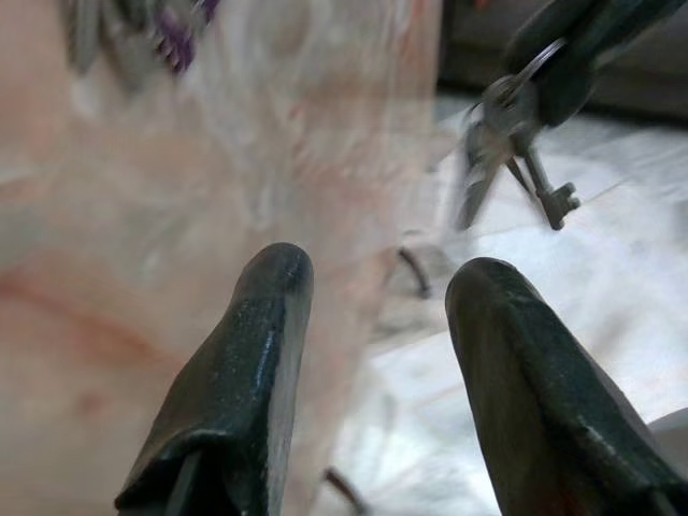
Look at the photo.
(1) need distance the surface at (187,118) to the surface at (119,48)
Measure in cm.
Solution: 4 centimeters
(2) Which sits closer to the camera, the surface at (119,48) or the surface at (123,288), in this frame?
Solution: The surface at (119,48)
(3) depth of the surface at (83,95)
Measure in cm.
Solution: 13 centimeters
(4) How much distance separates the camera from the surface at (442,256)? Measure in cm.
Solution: 110 centimeters
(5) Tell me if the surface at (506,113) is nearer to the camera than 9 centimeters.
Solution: Nope
